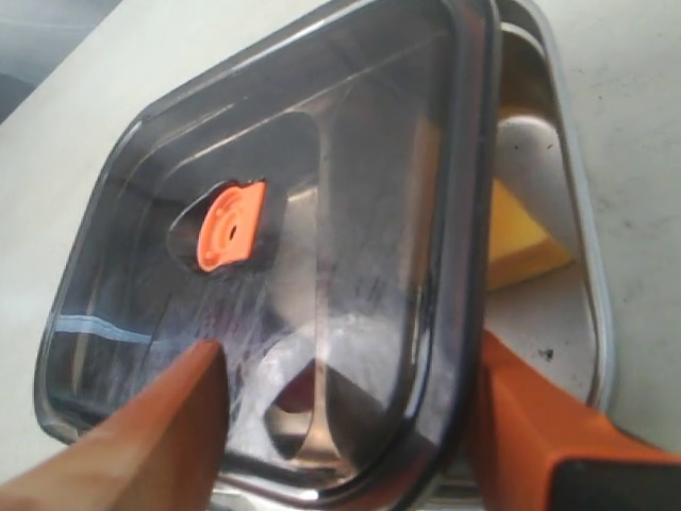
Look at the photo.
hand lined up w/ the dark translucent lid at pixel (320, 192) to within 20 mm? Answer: No
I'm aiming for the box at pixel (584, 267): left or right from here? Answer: right
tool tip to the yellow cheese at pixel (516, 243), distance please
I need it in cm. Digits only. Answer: 7.9
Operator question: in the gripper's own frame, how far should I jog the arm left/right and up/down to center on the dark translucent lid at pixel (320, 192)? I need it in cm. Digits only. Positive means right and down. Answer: -0.6, -3.1
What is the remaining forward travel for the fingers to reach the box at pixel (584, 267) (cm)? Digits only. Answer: 5.8
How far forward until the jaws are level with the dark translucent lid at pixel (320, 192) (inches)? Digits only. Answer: 1.8
